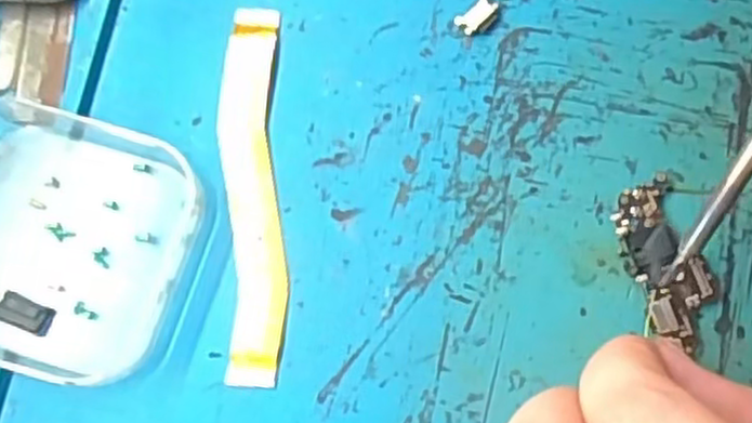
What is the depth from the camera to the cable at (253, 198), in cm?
20.9
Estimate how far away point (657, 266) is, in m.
0.196
